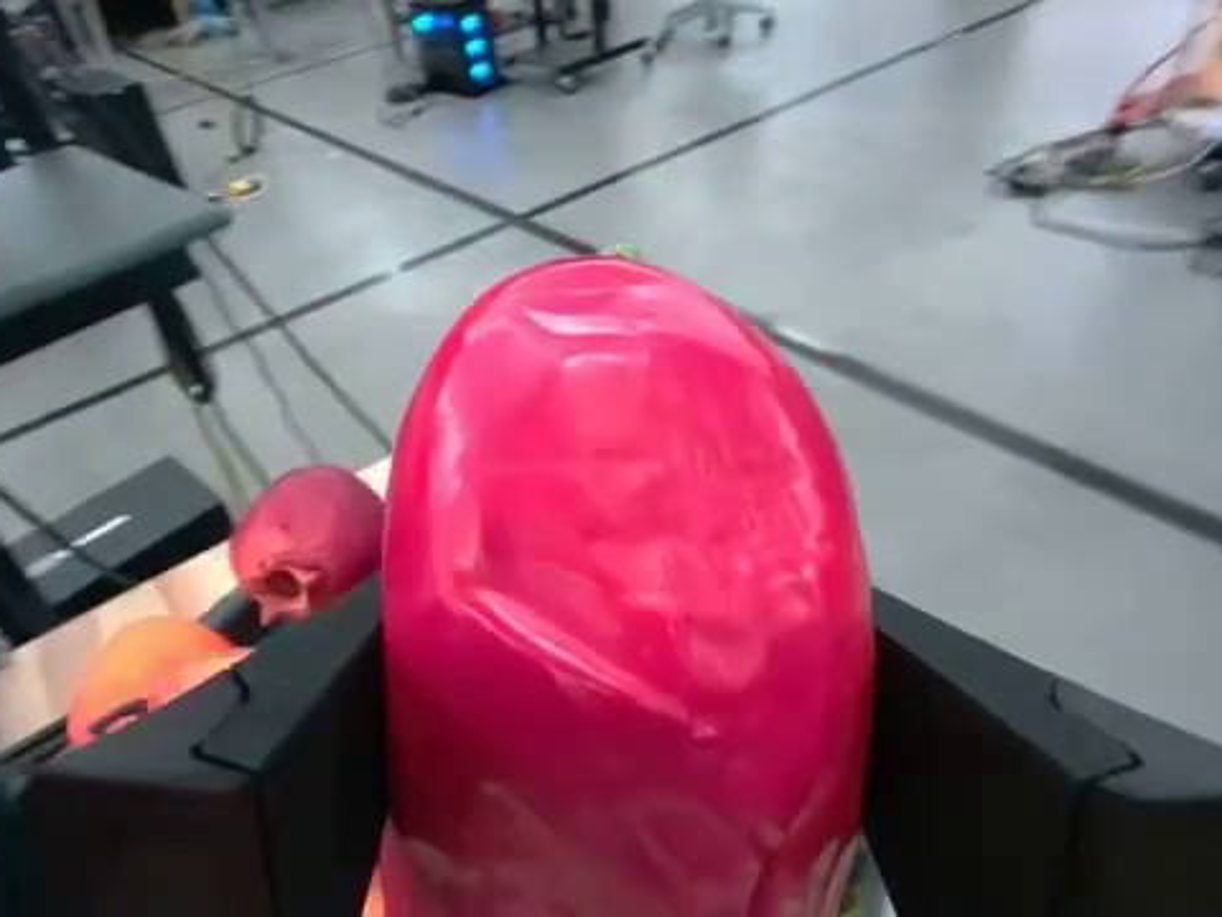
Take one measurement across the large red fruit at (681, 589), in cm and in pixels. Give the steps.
Physical size ≈ 4.8 cm
Endpoints: (385, 587), (869, 591)
Size in pixels = √((869 - 385)² + (591 - 587)²) = 484 px
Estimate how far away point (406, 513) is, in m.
0.085
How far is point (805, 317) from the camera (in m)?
2.351
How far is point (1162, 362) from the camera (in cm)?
194.8
